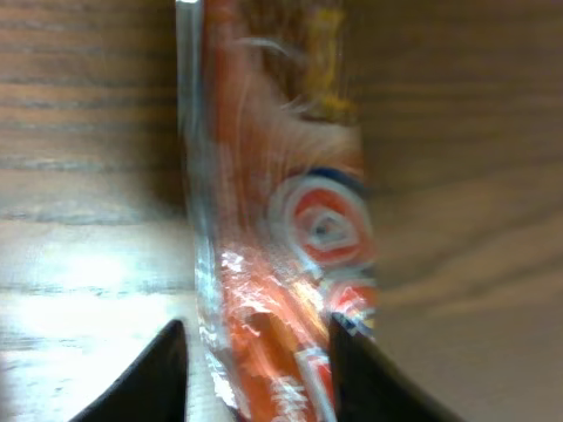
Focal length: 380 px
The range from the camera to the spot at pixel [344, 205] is 127 mm.
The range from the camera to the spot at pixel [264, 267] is 118 mm.
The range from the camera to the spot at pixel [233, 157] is 113 mm.
